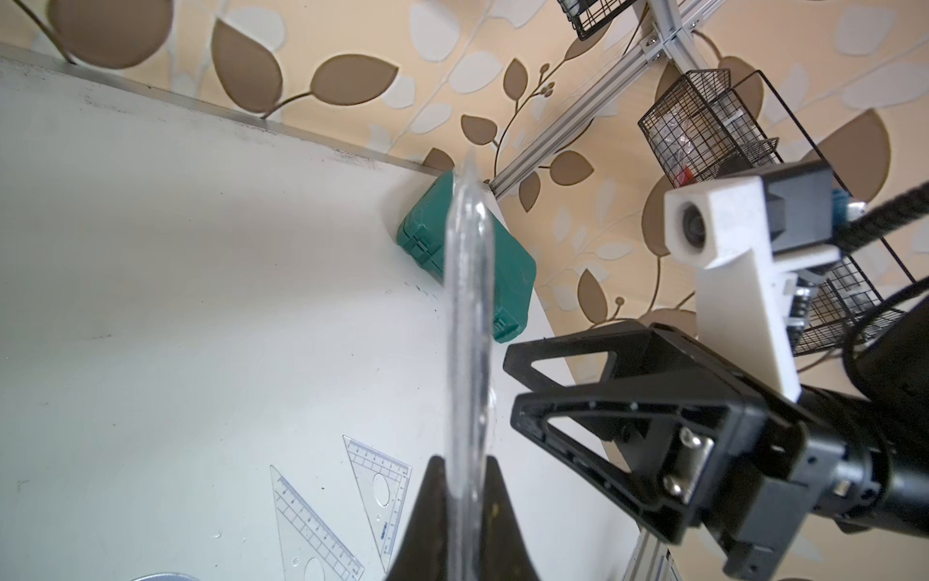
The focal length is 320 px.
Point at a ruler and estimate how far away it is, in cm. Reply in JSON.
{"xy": [372, 463], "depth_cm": 32.1}
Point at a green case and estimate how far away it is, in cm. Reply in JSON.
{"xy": [421, 233], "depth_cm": 44.7}
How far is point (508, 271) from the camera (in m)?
0.54
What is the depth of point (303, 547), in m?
0.26
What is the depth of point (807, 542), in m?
0.50
